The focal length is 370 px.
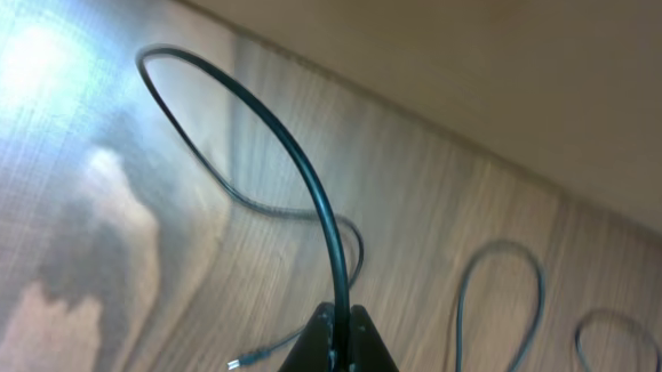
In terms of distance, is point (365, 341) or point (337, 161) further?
point (337, 161)

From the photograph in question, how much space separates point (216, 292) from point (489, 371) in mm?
248

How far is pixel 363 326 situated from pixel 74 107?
26.4 centimetres

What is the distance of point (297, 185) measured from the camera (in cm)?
28.8

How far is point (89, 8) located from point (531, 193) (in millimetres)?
385

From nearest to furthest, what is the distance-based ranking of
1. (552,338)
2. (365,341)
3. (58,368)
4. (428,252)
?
(365,341)
(58,368)
(428,252)
(552,338)

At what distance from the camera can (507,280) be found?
0.331 m

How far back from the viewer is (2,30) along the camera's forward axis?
0.809ft

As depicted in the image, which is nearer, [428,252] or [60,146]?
[60,146]

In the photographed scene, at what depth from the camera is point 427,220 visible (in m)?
0.314

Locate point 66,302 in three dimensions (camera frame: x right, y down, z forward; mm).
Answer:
(-173, 77, 247)

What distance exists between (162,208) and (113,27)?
129mm

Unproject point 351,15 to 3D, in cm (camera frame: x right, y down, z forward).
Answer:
(1.2, -9.5, 20.6)

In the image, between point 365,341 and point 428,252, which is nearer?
point 365,341

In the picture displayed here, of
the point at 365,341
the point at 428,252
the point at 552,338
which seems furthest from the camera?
the point at 552,338

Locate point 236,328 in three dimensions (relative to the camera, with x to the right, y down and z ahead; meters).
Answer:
(-0.069, 0.104, 0.272)

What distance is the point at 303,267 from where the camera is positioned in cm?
28.6

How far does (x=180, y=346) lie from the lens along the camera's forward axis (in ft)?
0.858

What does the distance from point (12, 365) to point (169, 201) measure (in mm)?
138

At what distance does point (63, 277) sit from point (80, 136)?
0.094 meters

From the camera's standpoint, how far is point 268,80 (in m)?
0.286

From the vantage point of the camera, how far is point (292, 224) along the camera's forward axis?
28.6 cm

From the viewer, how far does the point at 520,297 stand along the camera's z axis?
0.334 meters
